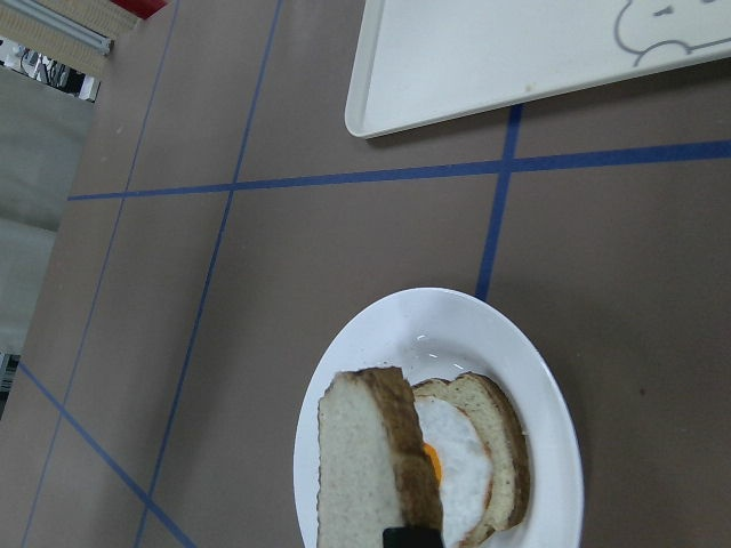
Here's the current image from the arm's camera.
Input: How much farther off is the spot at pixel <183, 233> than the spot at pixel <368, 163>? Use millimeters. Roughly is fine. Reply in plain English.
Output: Looks like 250 millimetres.
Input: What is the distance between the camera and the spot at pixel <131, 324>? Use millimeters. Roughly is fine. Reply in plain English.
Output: Looks like 783 millimetres.
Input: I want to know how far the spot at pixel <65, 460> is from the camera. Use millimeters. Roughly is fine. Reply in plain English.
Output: Its depth is about 828 millimetres.
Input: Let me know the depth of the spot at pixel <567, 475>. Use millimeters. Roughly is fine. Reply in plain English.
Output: That's 265 millimetres.
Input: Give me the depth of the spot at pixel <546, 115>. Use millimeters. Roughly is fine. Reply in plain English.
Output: Roughly 365 millimetres.
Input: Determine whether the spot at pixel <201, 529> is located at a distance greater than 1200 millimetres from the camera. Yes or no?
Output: No
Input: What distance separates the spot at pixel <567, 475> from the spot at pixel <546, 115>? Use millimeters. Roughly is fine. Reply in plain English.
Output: ~234 millimetres
